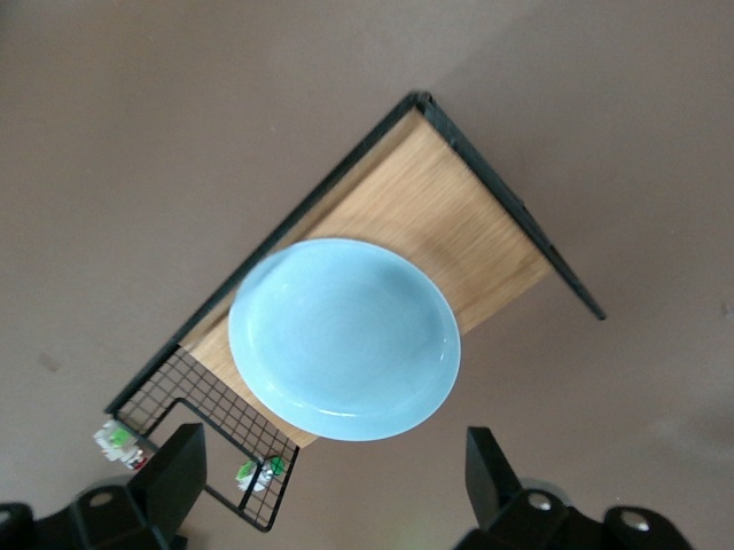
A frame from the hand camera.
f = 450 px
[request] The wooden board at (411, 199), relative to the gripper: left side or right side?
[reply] Right
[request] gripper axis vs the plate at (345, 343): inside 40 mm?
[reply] Yes
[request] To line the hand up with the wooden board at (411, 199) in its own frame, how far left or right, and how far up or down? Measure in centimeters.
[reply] 4.1 cm right, 9.6 cm up
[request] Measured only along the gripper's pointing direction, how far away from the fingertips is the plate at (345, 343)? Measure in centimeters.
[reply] 20.7 cm
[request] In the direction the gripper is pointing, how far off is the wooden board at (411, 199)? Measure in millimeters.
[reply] 160 mm
